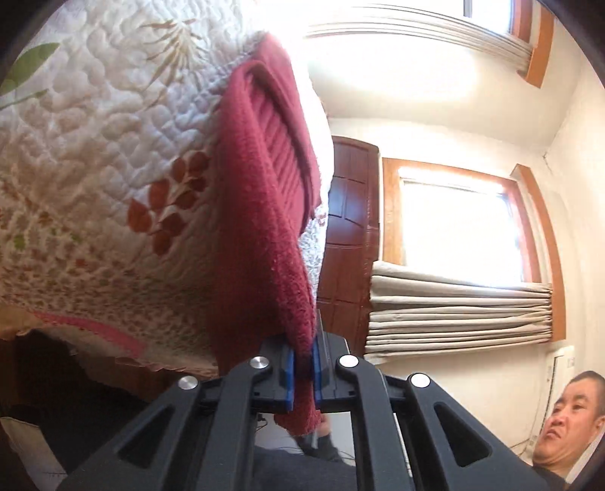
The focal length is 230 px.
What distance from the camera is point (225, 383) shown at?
0.065m

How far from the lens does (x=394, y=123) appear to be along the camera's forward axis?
193.3 centimetres

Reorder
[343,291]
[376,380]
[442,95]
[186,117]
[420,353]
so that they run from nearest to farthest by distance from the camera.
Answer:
[376,380] < [186,117] < [420,353] < [343,291] < [442,95]

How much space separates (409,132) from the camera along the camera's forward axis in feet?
6.063

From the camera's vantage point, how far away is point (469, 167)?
5.194 ft

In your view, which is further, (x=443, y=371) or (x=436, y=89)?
(x=436, y=89)

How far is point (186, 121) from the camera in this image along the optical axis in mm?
156

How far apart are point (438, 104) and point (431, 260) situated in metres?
1.556

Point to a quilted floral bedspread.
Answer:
[106, 159]

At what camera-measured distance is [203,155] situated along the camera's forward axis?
0.176 meters

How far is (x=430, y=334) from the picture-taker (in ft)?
3.536

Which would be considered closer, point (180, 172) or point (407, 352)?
point (180, 172)

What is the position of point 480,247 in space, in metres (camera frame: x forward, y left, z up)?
(1.409, -1.377, 0.071)

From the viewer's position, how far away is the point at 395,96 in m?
1.681

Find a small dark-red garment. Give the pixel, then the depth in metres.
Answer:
(264,212), 0.105 metres

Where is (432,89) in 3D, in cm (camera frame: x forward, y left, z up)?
(145.6, -119.1, 153.5)

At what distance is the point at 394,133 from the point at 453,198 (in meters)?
0.828

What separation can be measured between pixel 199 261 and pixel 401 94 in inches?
91.81

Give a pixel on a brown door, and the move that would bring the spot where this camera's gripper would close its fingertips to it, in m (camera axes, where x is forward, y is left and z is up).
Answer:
(349, 234), offset (1.306, -0.297, 0.176)

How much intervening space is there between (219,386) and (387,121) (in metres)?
2.529
